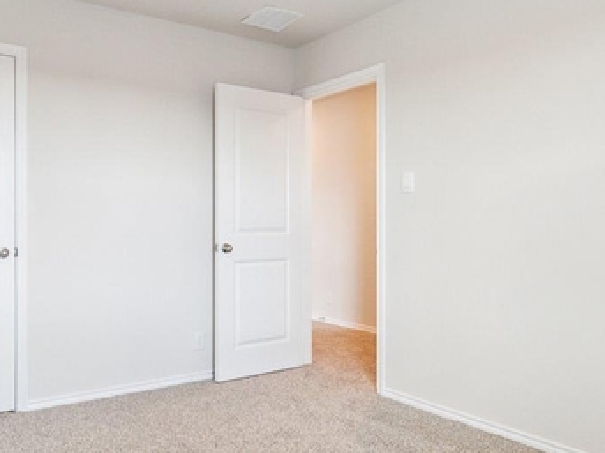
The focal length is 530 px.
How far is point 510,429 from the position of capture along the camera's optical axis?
2.91 metres

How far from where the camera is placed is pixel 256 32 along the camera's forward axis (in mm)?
3868

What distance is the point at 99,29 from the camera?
10.6 ft

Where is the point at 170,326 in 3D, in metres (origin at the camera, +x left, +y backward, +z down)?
(0.91, -3.54, 0.69)

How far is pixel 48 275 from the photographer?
2.99m

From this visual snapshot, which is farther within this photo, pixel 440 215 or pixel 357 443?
pixel 440 215

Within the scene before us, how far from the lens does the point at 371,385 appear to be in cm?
371

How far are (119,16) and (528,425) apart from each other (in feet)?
10.8

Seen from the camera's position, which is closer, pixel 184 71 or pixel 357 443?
pixel 357 443

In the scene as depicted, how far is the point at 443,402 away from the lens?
3.23 metres

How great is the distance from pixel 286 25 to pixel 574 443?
2963 millimetres

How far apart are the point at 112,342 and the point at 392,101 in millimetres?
2355

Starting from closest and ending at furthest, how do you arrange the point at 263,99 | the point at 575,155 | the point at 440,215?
the point at 575,155 → the point at 440,215 → the point at 263,99

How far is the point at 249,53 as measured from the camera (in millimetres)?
4015

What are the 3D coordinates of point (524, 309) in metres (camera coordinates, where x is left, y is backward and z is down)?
(-1.09, -2.88, 0.42)

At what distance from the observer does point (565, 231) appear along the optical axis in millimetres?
2727

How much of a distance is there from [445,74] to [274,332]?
2055 millimetres

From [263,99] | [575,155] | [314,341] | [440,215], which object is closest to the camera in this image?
[575,155]

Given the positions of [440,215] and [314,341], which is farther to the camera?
[314,341]

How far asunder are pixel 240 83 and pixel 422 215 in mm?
1651

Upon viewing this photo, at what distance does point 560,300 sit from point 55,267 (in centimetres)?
270

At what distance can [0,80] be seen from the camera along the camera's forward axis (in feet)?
9.24

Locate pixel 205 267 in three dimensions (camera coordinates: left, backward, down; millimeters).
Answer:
(699, -3727, 290)
